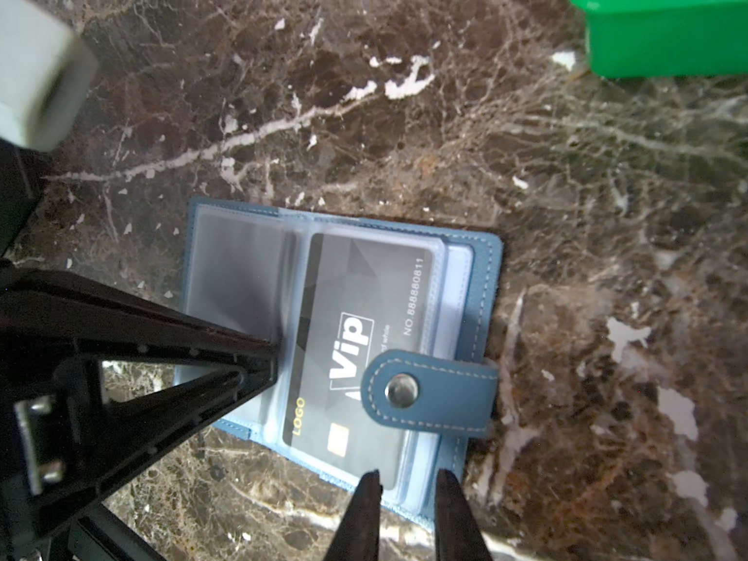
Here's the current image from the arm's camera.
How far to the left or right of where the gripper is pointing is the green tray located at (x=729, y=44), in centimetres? Estimate: 8.1 cm to the right.
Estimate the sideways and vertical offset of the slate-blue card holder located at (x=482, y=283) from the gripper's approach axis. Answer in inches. Move 1.1 in to the right and 1.6 in up.
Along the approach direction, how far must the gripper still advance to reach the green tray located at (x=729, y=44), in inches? Approximately 1.4 in.
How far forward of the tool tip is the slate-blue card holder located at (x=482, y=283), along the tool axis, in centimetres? The slate-blue card holder located at (x=482, y=283): 4.2 cm.
